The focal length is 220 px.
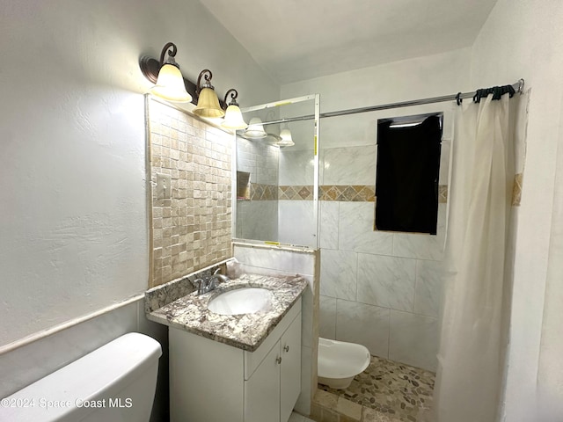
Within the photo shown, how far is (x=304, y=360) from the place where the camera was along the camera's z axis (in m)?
1.32

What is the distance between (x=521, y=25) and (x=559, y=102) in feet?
1.85

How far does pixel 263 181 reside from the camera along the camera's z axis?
1.73m

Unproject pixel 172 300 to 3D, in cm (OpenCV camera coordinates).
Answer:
(-52, 43, 105)

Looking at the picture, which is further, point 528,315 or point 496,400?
point 496,400

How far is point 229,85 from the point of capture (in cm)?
146

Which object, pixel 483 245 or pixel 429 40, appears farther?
pixel 429 40

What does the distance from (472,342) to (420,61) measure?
1904 millimetres

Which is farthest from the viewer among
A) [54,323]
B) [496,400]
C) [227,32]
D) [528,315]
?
[227,32]

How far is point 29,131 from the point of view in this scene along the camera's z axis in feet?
2.10

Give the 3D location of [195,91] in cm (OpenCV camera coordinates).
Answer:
(-46, -64, 118)

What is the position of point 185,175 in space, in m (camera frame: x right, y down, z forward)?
(-0.50, -0.18, 1.13)

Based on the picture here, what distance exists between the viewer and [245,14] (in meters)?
1.30

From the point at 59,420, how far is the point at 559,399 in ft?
4.28

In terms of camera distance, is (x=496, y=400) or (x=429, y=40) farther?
(x=429, y=40)

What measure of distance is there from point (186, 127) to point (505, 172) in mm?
1551

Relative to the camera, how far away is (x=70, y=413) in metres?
0.56

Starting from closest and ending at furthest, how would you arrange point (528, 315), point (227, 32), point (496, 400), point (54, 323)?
point (54, 323)
point (528, 315)
point (496, 400)
point (227, 32)

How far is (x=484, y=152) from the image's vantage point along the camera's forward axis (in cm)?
103

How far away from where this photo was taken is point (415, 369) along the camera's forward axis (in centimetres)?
177

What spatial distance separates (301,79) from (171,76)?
4.86ft

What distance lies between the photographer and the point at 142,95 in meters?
0.94

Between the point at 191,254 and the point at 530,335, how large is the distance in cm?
148
